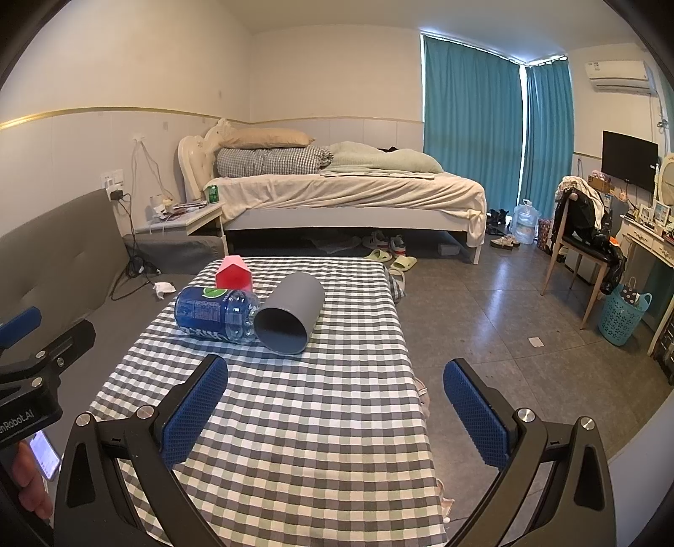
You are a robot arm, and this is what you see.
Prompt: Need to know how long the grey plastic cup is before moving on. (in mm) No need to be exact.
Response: 115

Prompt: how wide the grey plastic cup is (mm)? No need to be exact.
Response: 65

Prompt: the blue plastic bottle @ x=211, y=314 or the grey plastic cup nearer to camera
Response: blue plastic bottle

